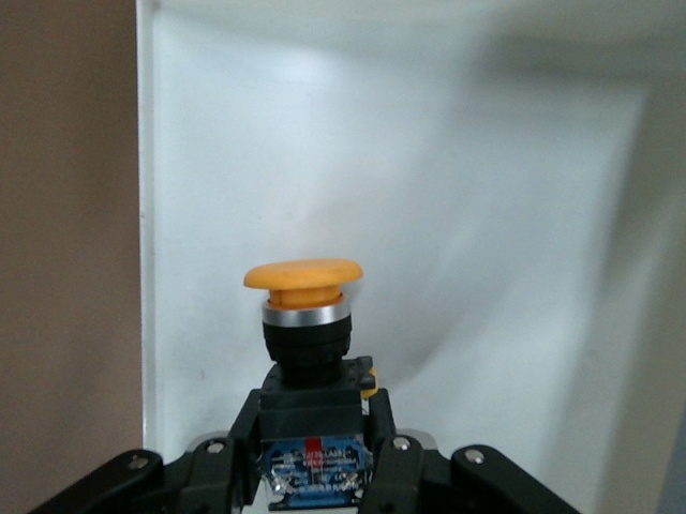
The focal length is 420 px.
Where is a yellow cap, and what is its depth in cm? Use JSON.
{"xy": [298, 284], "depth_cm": 12.8}
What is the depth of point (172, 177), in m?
0.171
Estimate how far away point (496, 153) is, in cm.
17.3
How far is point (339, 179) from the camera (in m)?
0.174
